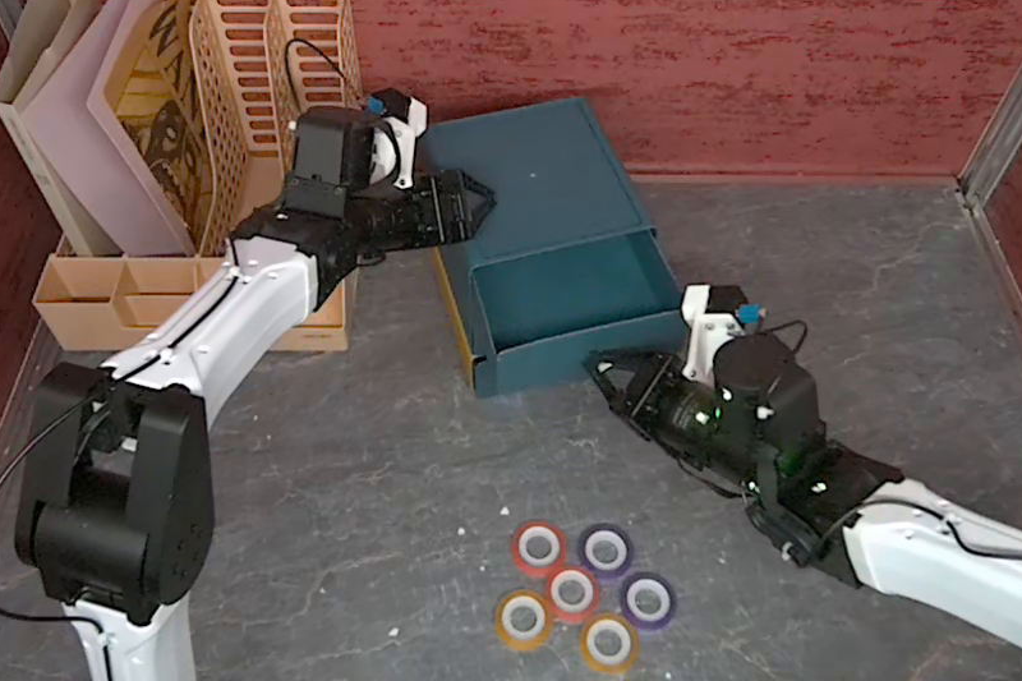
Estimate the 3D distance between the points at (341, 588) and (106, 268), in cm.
43.7
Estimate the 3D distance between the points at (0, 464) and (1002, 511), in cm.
106.5
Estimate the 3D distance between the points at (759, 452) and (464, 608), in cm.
36.6
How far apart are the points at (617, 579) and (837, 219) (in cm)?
57.7
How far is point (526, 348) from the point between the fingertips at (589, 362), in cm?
6.7
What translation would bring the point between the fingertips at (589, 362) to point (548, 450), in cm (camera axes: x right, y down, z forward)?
-2.8, 11.0, 15.2
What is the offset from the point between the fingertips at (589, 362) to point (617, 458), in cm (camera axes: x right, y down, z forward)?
4.5, 11.7, 14.7
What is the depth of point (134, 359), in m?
0.54
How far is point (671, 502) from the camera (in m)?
0.95
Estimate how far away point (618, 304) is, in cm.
91.5
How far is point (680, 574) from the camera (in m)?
0.90
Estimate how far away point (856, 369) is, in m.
1.05
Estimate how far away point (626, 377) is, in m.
0.81
